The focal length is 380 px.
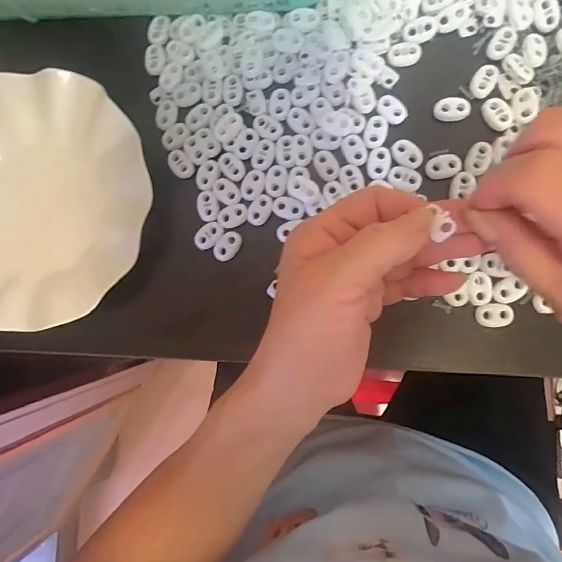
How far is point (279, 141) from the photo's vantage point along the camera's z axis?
274 mm

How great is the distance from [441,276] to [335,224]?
0.071 meters

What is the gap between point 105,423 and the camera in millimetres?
894

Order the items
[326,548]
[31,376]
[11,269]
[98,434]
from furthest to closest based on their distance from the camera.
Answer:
[98,434]
[31,376]
[11,269]
[326,548]

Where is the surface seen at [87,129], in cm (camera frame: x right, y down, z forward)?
(-14.3, -11.2, 28.2)

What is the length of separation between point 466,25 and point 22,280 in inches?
14.63

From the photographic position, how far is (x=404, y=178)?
0.260 meters

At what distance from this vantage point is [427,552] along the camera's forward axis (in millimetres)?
236

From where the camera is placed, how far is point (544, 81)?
0.841 feet

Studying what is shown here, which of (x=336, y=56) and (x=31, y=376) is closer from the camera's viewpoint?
(x=336, y=56)

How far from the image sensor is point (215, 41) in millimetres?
278

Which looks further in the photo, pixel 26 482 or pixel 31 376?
pixel 26 482

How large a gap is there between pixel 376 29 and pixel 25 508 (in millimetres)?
910

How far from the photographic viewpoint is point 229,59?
27.8 cm

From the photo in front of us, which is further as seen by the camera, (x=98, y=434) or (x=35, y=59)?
(x=98, y=434)

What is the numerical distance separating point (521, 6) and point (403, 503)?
13.77 inches

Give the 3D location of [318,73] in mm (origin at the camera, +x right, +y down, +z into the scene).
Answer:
(27, -147, 269)

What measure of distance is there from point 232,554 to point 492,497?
0.695 ft

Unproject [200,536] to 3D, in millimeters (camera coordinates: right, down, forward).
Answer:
(-44, 138, 207)

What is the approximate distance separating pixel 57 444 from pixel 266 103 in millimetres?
770

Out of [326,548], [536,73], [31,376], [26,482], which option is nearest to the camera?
[326,548]

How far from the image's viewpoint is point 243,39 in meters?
0.278

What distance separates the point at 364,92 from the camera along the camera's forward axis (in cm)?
26.1
